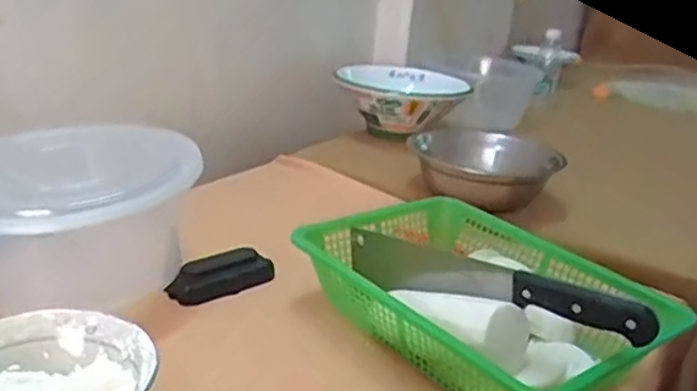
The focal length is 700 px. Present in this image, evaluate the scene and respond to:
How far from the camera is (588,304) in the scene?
50.8 cm

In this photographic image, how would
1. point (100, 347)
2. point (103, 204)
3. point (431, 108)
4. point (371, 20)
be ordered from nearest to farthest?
point (100, 347), point (103, 204), point (431, 108), point (371, 20)

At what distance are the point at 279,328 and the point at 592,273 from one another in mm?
299

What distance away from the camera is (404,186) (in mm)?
999

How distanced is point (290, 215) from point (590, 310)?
0.56 meters

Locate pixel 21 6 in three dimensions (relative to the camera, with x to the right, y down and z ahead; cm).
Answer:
(-35.0, -20.2, 74.7)

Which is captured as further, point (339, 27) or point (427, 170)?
point (339, 27)

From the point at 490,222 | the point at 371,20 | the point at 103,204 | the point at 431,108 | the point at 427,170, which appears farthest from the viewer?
the point at 371,20

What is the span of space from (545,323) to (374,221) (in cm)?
21.3

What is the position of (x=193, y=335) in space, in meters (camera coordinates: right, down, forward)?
(-0.149, 0.135, 0.673)

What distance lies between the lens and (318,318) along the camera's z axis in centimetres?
64.4

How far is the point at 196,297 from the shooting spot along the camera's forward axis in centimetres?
67.2

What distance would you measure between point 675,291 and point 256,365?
48.4 cm

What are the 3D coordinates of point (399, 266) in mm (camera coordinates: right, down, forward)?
(48, 67, 659)

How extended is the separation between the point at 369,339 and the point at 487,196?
1.051ft

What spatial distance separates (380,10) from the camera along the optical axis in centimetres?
134.4

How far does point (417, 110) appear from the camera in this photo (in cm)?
110.7

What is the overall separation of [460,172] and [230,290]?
33.9 cm

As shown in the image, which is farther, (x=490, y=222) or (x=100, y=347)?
(x=490, y=222)

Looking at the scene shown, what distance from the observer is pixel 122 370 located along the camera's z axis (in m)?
0.50

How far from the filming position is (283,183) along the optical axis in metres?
1.00

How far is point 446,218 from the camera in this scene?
30.26 inches

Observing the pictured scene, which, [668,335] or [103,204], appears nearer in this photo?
[668,335]
